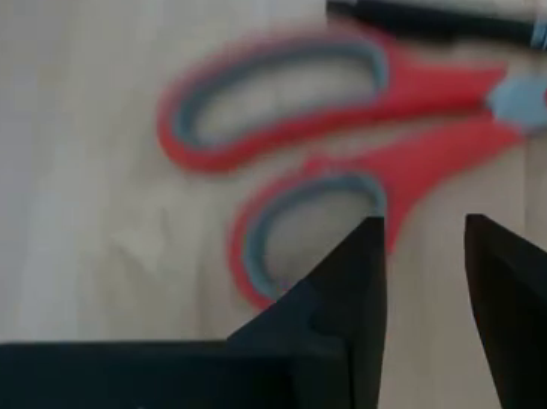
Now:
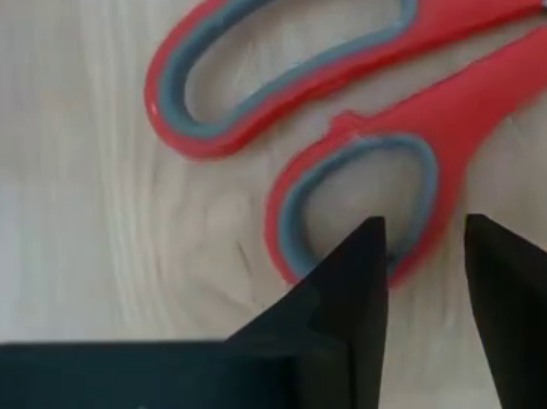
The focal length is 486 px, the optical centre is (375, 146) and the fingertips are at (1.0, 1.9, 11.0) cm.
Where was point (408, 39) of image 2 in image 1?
[379, 105]
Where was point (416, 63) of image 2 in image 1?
[373, 130]
